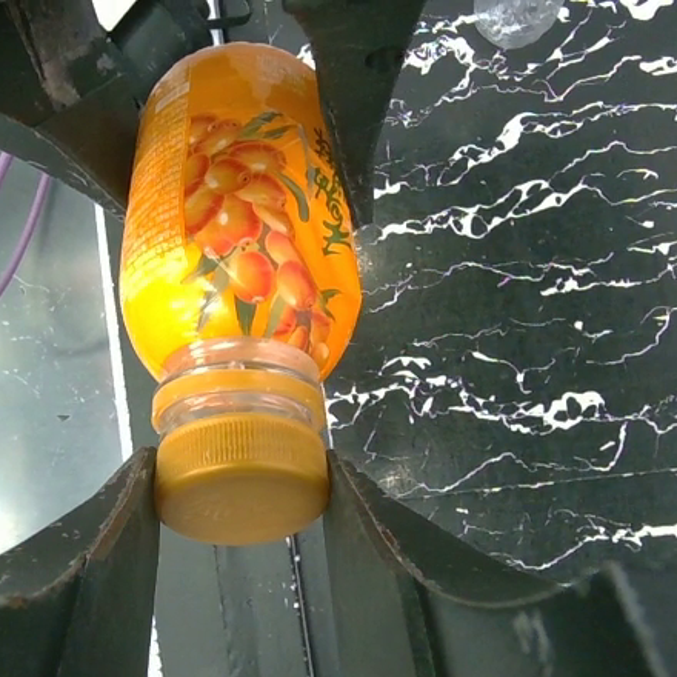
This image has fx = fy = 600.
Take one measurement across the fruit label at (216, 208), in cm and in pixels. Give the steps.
Actual span: about 5.6 cm
Opposite edges: (132, 208), (347, 210)
Apparent span = sqrt((347 - 132)^2 + (210 - 208)^2) = 215 px
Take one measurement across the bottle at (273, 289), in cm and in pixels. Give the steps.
Actual span: about 6.1 cm
Opposite edges: (122, 310), (358, 278)
Apparent span = sqrt((358 - 122)^2 + (310 - 278)^2) = 238 px
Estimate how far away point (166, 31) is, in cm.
38.3
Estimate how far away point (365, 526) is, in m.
0.091
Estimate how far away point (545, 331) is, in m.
0.453
